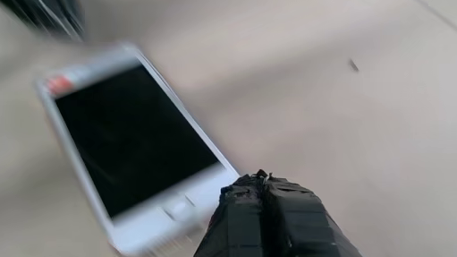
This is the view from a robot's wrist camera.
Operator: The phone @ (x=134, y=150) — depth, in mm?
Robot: Roughly 165 mm.
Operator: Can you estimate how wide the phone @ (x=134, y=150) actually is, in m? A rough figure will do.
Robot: Roughly 0.06 m.
